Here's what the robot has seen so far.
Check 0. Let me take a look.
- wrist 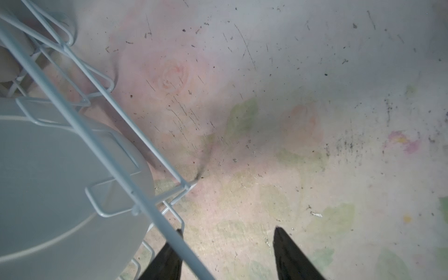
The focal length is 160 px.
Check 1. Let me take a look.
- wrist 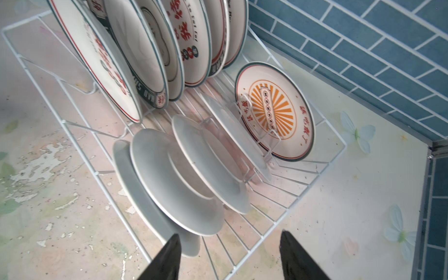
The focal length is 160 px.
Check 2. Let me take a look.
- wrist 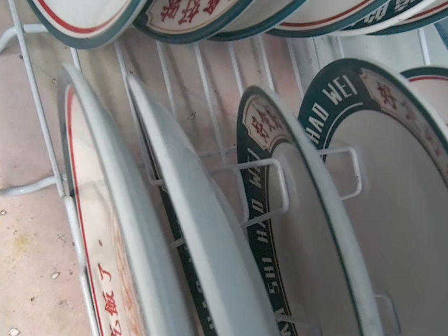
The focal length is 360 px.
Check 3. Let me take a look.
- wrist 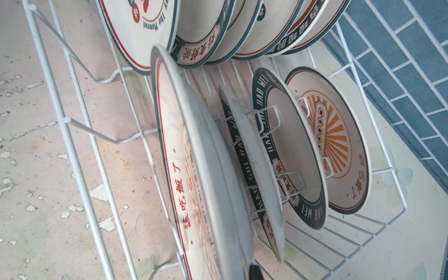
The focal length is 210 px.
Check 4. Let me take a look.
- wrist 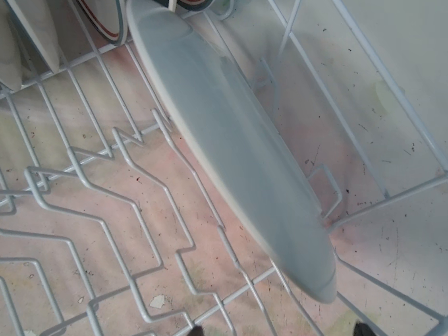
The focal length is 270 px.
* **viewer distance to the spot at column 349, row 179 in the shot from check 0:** 160 mm.
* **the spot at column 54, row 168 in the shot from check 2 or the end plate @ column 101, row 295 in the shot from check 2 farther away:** The spot at column 54, row 168 in the shot from check 2.
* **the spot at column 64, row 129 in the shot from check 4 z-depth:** 277 mm.
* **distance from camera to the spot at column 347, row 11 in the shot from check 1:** 339 mm.
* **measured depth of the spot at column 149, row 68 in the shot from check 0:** 187 mm.
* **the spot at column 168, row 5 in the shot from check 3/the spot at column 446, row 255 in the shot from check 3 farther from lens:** The spot at column 446, row 255 in the shot from check 3.
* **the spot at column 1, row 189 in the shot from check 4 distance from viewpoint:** 268 mm.
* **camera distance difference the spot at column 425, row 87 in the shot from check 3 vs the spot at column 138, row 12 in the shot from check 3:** 192 mm.
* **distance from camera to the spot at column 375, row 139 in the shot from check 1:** 423 mm.
